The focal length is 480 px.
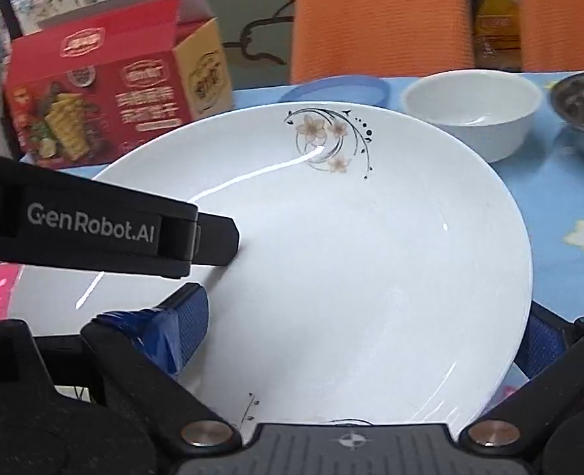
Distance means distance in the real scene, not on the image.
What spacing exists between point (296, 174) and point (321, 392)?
91mm

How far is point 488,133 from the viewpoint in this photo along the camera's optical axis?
32.2 cm

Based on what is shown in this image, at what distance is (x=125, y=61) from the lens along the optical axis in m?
0.43

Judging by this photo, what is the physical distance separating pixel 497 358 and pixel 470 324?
2.2 centimetres

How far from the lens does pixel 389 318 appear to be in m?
0.14

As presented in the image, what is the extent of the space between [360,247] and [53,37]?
461 millimetres

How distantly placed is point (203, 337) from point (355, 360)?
0.04m

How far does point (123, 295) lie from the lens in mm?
167

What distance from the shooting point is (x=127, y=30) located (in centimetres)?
42.9

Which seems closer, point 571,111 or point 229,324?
point 229,324

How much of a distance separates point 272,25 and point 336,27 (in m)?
0.66

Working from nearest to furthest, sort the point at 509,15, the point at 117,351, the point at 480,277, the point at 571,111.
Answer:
the point at 117,351, the point at 480,277, the point at 571,111, the point at 509,15

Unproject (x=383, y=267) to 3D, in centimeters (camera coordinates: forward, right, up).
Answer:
(15.3, 2.8, -1.0)

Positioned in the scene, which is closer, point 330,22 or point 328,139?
point 328,139

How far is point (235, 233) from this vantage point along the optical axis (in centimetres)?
16.7

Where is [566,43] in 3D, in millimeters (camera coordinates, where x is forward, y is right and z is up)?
(786, 525, 365)

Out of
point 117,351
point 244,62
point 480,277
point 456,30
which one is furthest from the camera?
point 244,62

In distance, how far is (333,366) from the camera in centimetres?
13.5

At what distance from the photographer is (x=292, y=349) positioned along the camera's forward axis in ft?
0.47

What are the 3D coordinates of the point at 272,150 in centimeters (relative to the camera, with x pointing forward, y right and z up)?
(19.7, -0.8, 3.5)

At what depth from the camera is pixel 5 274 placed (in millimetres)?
369

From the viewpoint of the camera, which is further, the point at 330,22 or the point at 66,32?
the point at 330,22

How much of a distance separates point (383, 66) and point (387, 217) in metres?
0.82
